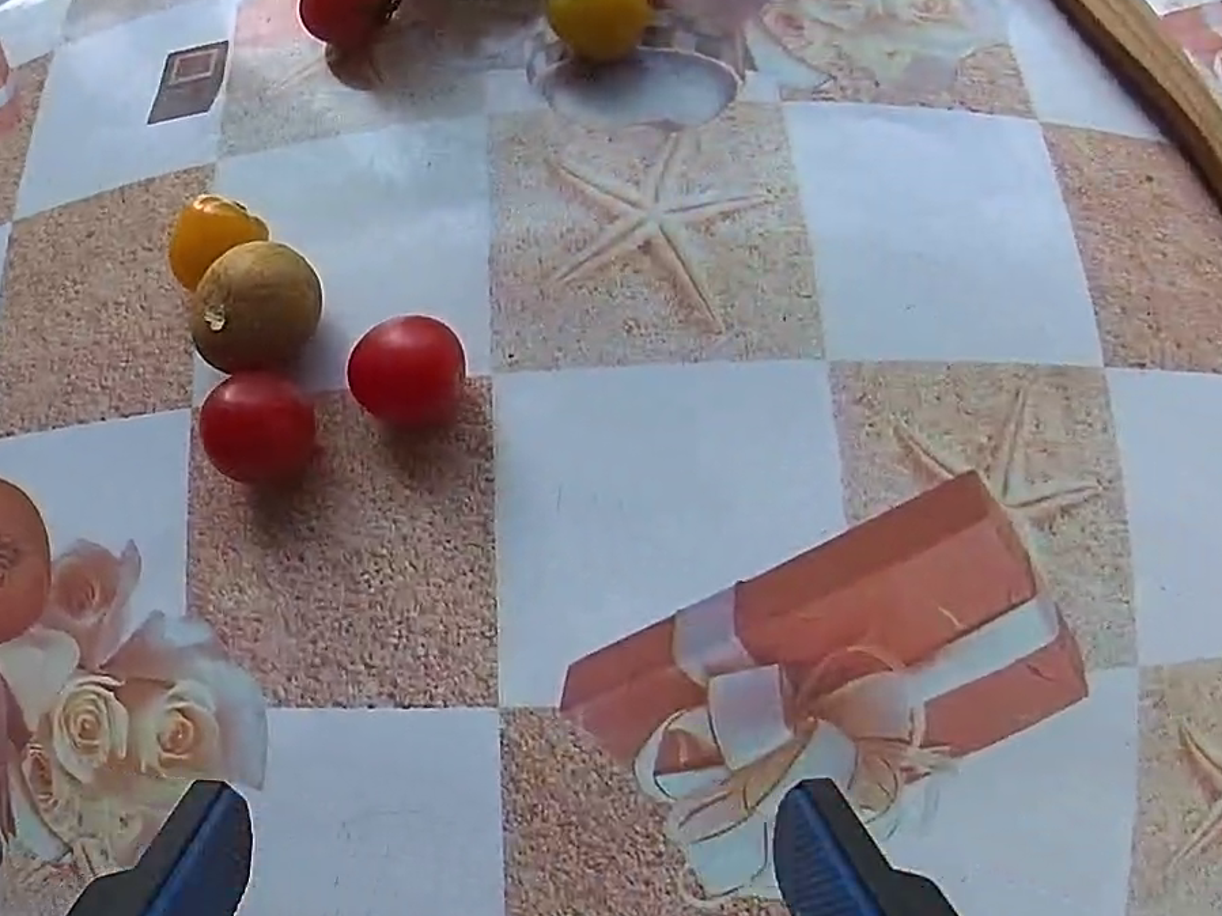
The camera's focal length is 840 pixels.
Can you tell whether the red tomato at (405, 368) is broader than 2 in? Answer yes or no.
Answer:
No.
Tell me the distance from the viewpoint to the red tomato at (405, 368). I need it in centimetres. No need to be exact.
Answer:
About 14 cm.
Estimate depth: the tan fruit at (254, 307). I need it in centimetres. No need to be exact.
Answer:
About 14 cm.
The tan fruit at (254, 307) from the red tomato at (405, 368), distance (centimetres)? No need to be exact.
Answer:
About 3 cm.
